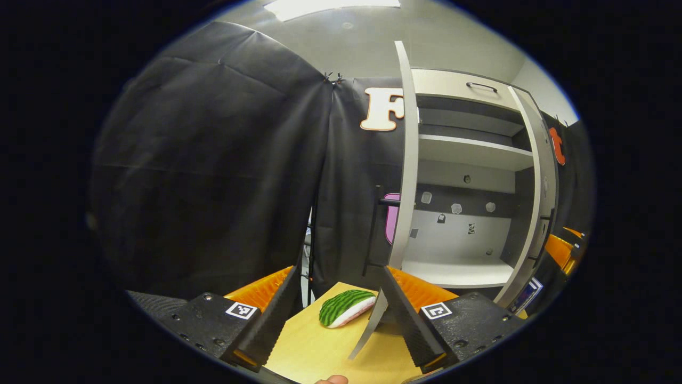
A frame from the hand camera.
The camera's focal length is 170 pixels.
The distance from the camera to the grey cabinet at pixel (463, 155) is 0.467m.
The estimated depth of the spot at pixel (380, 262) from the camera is 0.761m.
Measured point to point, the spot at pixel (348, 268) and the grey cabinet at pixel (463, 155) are 0.802m apart.
